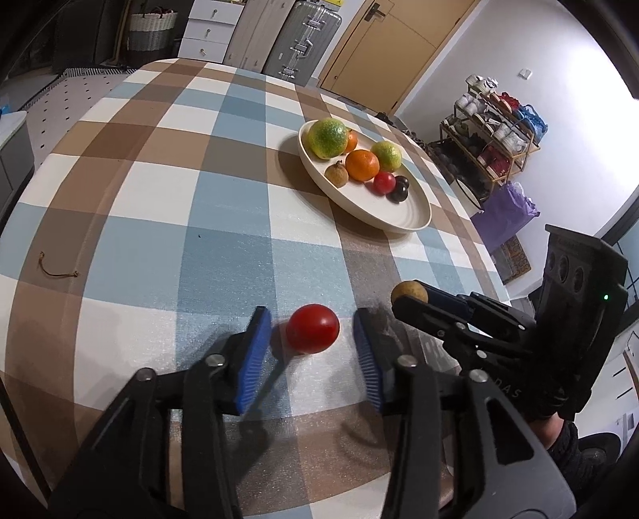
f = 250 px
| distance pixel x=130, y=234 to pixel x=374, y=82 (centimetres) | 333 |
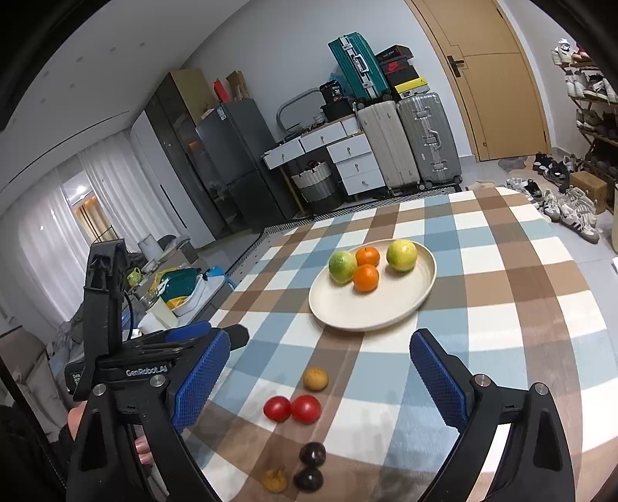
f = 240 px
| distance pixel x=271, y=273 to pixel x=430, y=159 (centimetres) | 192 |
